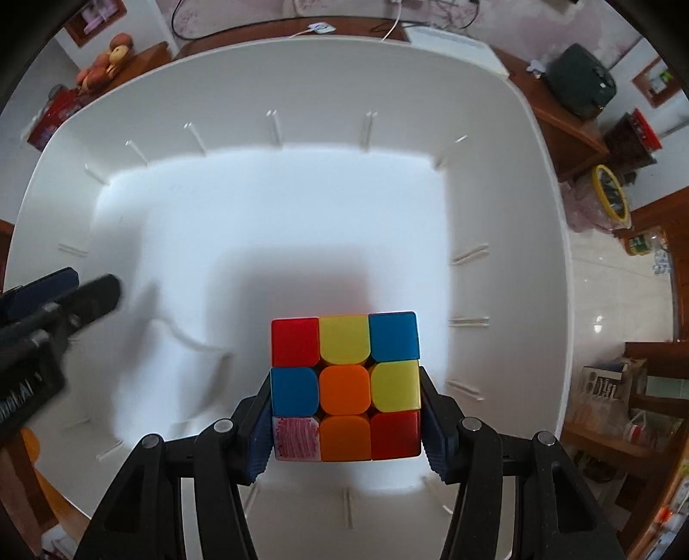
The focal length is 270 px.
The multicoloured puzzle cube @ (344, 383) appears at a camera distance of 8.9 centimeters.
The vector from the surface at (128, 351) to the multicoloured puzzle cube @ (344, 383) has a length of 15.9 centimeters.
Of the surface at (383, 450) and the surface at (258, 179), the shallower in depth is the surface at (383, 450).
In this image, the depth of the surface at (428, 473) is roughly 13.9 centimeters.
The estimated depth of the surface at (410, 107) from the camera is 11.3 centimeters.
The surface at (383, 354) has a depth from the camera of 9.1 centimeters.
